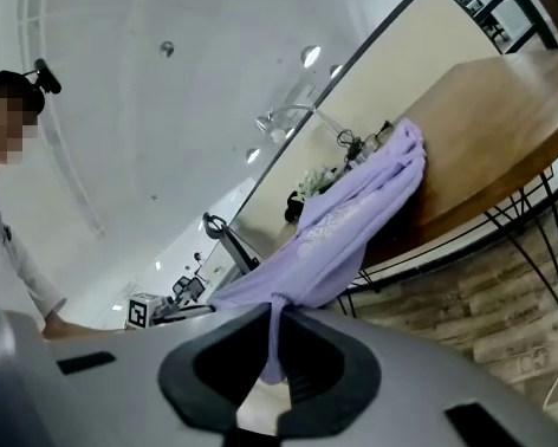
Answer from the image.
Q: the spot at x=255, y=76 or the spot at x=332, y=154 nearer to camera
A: spot at x=332, y=154
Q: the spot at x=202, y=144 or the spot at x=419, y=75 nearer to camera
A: spot at x=419, y=75
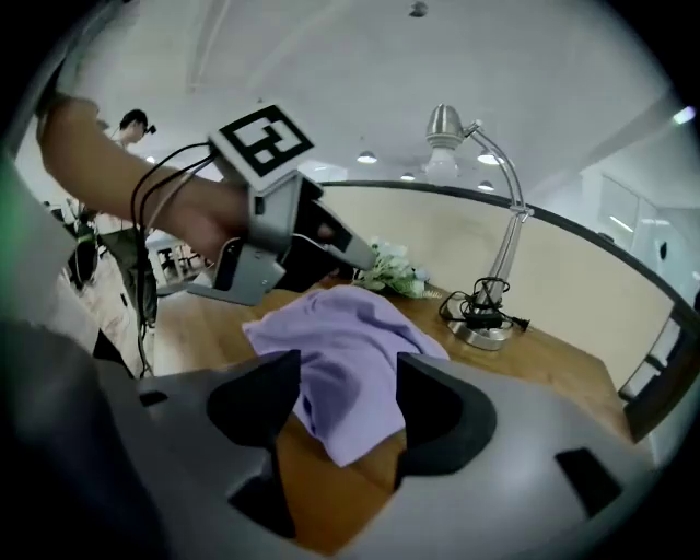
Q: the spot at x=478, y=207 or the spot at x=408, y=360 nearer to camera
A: spot at x=408, y=360
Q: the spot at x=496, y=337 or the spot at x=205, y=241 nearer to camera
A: spot at x=205, y=241
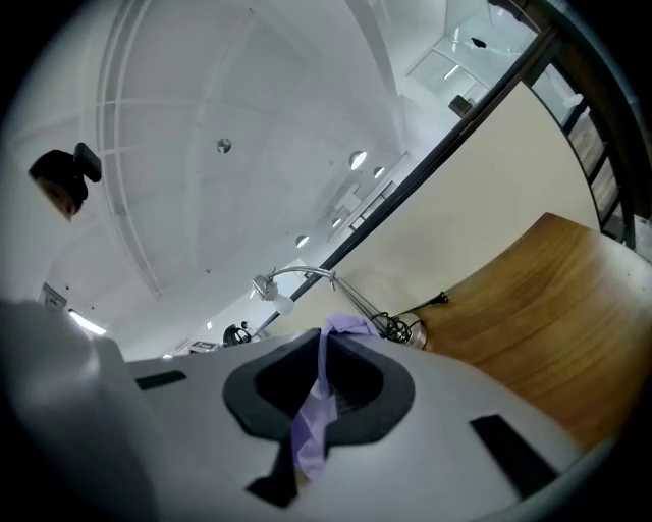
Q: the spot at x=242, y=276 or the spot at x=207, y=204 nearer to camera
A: spot at x=207, y=204
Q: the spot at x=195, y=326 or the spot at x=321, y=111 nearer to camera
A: spot at x=321, y=111
